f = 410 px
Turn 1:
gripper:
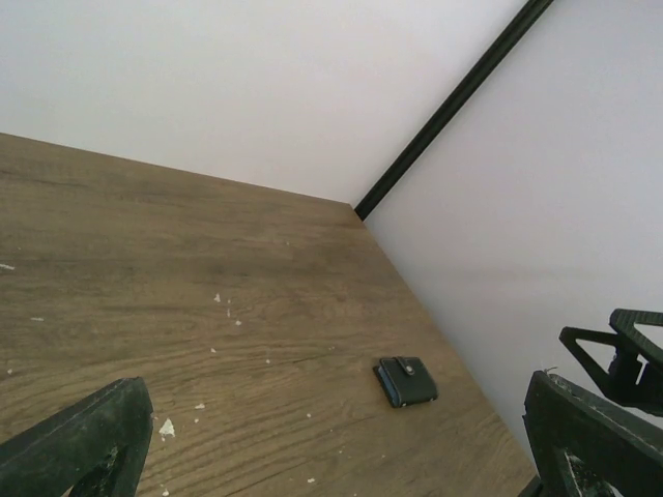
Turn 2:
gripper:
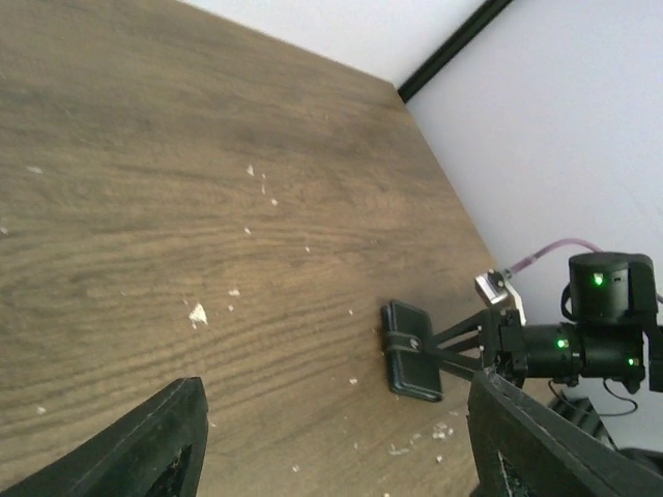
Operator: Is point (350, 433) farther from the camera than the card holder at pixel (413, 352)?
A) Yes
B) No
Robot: B
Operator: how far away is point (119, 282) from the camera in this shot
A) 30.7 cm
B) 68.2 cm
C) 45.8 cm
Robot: A
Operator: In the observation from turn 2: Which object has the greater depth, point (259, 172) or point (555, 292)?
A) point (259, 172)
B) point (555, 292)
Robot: B
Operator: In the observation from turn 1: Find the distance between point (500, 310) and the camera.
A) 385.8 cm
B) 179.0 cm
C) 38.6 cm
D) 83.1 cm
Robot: D
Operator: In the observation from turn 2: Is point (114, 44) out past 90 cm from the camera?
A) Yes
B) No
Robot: B
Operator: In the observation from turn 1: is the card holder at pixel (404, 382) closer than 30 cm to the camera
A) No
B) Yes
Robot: A
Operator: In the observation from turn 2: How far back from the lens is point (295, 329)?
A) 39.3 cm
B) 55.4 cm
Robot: A
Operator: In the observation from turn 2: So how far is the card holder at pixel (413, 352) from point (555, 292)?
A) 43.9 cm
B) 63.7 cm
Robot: A
